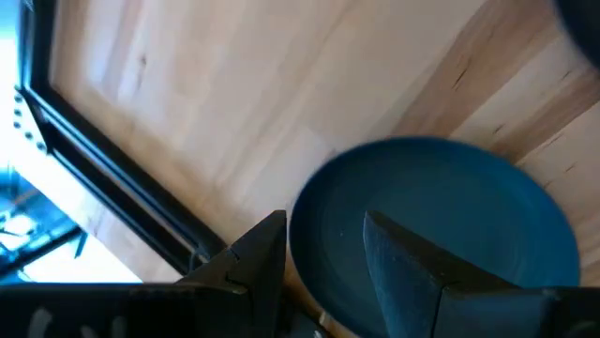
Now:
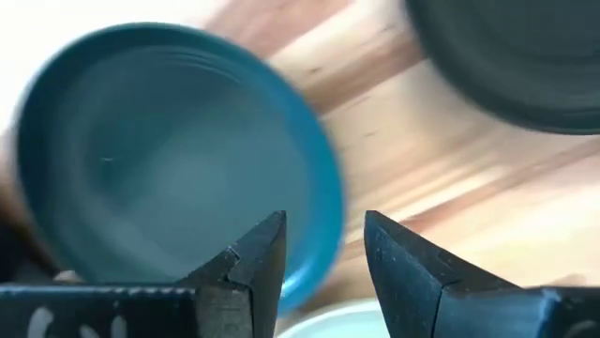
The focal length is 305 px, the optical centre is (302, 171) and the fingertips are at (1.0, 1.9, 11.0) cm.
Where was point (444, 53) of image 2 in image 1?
out of view
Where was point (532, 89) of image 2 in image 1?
out of view
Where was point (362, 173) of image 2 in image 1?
[575, 201]
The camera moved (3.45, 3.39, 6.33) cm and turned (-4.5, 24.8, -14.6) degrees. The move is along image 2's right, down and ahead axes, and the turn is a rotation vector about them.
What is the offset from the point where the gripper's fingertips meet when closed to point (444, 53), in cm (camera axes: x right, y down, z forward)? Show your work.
Match in image 1: out of view, so can't triangulate
Depth ~ 14.2 cm
Right of the camera = (x - centre x) * depth / focal length = (444 - 302) * 14.2 / 305 = 6.6 cm
Down from the camera = (y - centre y) * depth / focal length = (53 - 171) * 14.2 / 305 = -5.5 cm
From the fingertips = (right, down, depth) - fingertips = (6.6, -5.5, 14.2) - (1.0, 1.9, 11.0) = (5.6, -7.4, 3.2) cm
Between the fingers? no
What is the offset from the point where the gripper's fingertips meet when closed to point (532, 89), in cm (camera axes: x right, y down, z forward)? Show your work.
Match in image 1: out of view, so can't triangulate
Depth ~ 15.1 cm
Right of the camera ~ 11.6 cm
Down from the camera ~ -4.1 cm
From the fingertips = (right, down, depth) - fingertips = (11.6, -4.1, 15.1) - (1.0, 1.9, 11.0) = (10.6, -6.0, 4.1) cm
Between the fingers? no
